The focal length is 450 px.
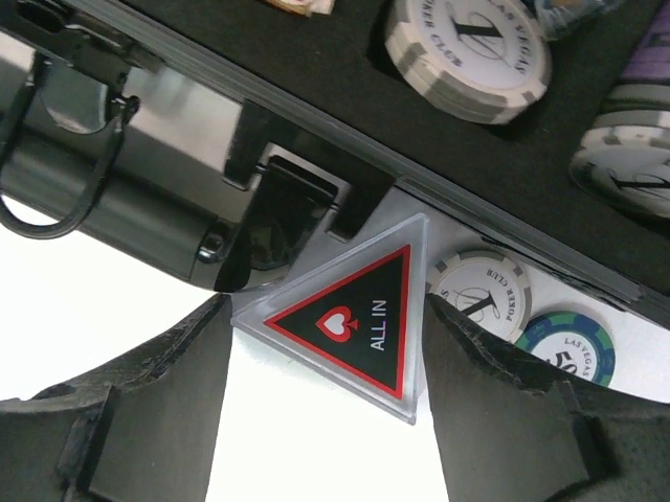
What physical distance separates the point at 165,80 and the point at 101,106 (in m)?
0.032

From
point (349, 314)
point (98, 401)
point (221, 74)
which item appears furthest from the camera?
point (349, 314)

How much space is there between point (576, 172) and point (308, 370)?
0.104 meters

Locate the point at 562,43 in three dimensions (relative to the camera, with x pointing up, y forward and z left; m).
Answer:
(0.046, 0.099, -0.051)

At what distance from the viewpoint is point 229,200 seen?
145 millimetres

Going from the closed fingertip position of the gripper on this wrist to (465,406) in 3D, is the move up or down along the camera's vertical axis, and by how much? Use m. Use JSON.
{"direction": "down", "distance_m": 0.020}

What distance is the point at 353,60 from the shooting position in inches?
3.63

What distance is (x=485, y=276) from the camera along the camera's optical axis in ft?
0.508

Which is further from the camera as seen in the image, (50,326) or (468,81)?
(50,326)

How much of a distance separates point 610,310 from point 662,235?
63 mm

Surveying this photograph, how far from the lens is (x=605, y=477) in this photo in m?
0.057

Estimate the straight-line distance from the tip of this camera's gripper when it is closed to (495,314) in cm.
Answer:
5.9

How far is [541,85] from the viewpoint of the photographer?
3.87 inches

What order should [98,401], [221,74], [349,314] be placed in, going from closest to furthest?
[98,401]
[221,74]
[349,314]

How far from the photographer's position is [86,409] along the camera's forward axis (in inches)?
2.39

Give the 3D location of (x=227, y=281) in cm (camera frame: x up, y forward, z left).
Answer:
(-0.9, 12.8, 3.0)

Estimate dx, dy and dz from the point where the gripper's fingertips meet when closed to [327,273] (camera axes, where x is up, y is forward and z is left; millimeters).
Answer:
(10, -7, 0)

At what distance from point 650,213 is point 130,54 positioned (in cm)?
13.0

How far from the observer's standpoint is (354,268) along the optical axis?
0.143 metres

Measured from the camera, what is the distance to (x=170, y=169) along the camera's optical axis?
144 mm

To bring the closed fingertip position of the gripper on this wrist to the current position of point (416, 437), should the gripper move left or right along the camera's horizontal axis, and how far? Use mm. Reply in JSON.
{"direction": "right", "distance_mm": 32}

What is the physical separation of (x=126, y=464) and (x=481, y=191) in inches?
3.37

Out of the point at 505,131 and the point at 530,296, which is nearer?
the point at 505,131

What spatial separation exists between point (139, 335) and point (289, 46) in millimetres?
110

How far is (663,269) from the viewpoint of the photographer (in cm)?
10.6

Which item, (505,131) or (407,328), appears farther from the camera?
(407,328)

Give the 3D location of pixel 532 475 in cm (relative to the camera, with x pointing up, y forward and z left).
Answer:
(-3.6, 7.2, -3.2)
